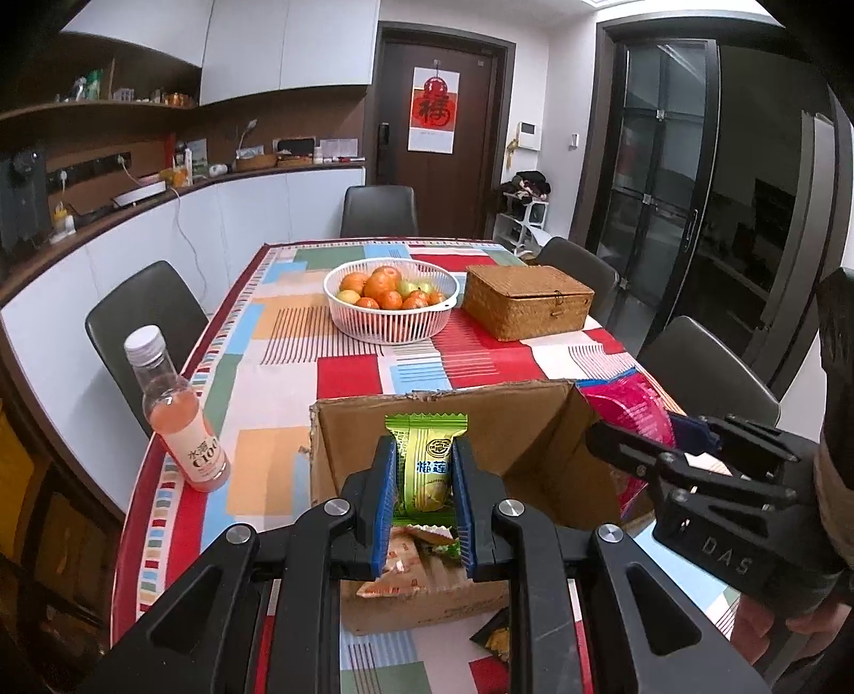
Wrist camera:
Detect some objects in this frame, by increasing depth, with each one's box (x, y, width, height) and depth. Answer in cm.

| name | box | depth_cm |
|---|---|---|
| cardboard box | [311, 380, 309, 254] | 30.5 |
| white plastic fruit basket | [324, 257, 136, 88] | 53.3 |
| orange fruit | [378, 290, 25, 20] | 54.4 |
| brown wicker box | [462, 265, 132, 76] | 55.5 |
| orange fruit | [362, 273, 34, 28] | 60.6 |
| orange fruit | [339, 272, 30, 23] | 63.7 |
| black chair | [536, 237, 83, 87] | 88.4 |
| black chair | [341, 185, 78, 53] | 155.3 |

